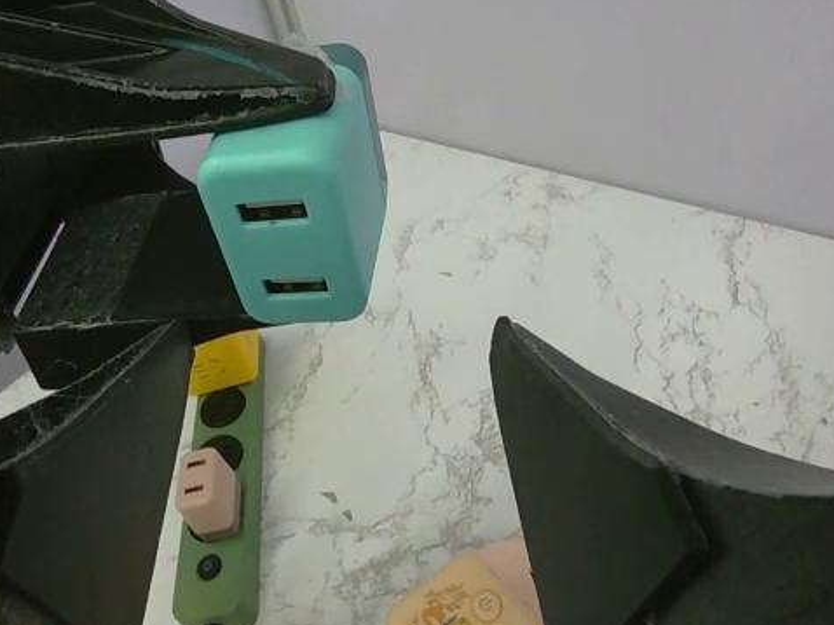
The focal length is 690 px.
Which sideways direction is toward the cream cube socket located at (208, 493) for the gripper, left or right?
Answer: Left
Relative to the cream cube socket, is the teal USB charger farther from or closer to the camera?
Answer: Closer
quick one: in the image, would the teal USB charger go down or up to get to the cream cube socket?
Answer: Down
